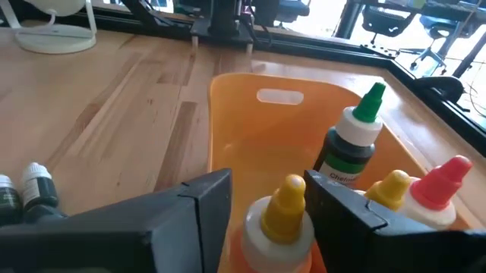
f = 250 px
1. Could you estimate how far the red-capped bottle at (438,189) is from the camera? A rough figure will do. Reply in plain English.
0.11 m.
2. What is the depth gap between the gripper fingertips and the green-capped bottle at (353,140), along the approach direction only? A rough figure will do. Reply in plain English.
About 0.06 m, forward only.
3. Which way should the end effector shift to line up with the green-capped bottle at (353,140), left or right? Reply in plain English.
For the green-capped bottle at (353,140), it's right.
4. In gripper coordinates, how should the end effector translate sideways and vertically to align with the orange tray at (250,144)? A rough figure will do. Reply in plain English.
To center the orange tray at (250,144) on the tool axis, the gripper moves 0.01 m to the left and 0.05 m down.
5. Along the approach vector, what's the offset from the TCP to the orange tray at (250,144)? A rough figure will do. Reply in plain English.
0.16 m forward.
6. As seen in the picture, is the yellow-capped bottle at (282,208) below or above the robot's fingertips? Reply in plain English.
The yellow-capped bottle at (282,208) appears below the robot's fingertips in the picture.
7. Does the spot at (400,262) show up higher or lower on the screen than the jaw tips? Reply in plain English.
In the frame, the spot at (400,262) appears lower than the jaw tips.
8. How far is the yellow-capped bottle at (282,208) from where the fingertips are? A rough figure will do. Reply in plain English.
My estimate: 0.03 m.
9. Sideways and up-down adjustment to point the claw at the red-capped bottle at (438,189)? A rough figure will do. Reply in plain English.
Shift it 0.07 m to the right and 0.00 m down.
